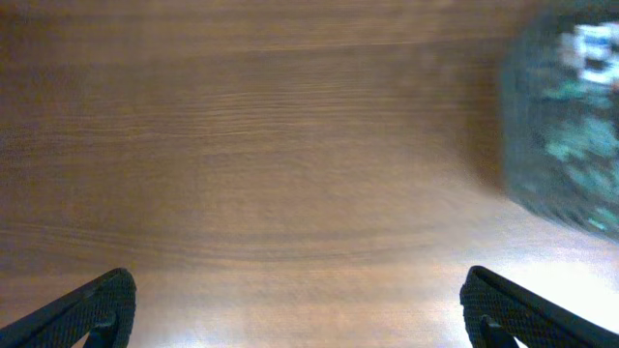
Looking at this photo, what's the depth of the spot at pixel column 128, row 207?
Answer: roughly 16.0 inches
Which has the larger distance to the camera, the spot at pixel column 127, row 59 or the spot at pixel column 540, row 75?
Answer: the spot at pixel column 127, row 59
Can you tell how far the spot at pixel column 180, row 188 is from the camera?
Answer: roughly 15.9 inches
